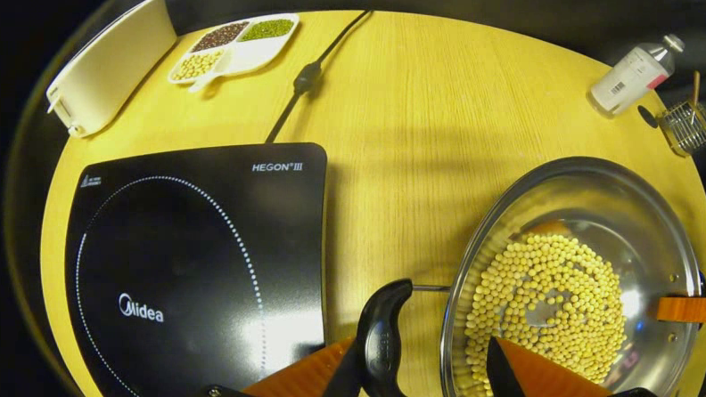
Q: distance camera the divided dish located at (237, 45)
A: 27.4 cm.
Q: The bottle located at (632, 79) and the bench located at (411, 121): distance?
A: 28.1 cm.
Q: how far apart the divided dish located at (237, 45) and the spot at pixel (365, 336)
A: 35.2 cm.
Q: Distance of the bench located at (411, 121) from the lens?
A: 23.9 cm.
Q: Estimate the distance that separates the spot at pixel (386, 317) and the spot at pixel (363, 380).
A: 3.9 cm.
Q: The spot at pixel (480, 361) vs the bottle located at (632, 79), which is nearer the lens?
A: The spot at pixel (480, 361).
